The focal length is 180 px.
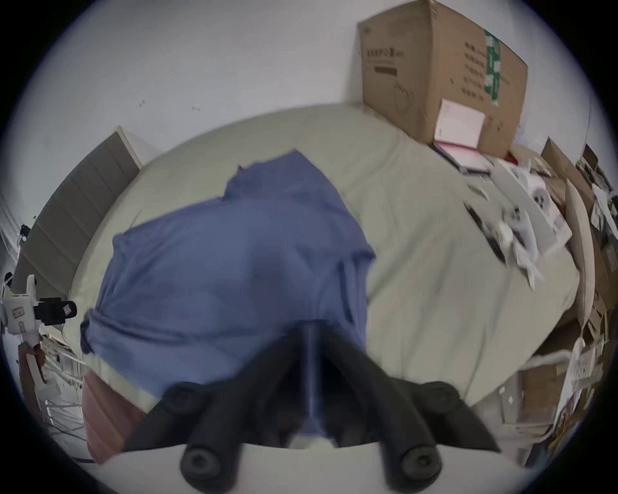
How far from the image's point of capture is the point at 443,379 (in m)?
0.138

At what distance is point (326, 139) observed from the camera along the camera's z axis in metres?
0.482

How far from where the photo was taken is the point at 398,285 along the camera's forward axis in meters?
0.218

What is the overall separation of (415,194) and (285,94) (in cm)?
89.4

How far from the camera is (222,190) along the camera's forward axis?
1.310 ft

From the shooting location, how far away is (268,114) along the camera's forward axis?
816 millimetres

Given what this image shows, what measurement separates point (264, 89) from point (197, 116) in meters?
0.415

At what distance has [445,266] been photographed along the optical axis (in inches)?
8.64

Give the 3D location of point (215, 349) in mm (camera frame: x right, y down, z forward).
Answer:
(-102, 112, 162)

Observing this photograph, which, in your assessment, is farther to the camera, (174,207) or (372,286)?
(174,207)

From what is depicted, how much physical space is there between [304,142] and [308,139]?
0.026m

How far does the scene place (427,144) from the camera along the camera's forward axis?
0.443 meters

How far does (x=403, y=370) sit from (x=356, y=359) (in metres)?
0.160

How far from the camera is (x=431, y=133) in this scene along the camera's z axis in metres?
0.414

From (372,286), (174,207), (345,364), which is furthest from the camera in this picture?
(174,207)

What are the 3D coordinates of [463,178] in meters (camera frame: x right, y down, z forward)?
(0.388, -0.173, 0.328)

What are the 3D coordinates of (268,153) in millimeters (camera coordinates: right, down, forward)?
(-117, -274, 479)

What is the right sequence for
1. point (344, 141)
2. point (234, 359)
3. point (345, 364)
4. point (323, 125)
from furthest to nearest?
1. point (323, 125)
2. point (344, 141)
3. point (234, 359)
4. point (345, 364)

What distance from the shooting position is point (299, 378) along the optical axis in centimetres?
7.1

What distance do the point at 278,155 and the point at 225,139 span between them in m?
0.412

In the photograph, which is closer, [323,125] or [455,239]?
[455,239]

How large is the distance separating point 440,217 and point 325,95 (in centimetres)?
92.3

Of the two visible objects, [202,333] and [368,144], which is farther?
[368,144]
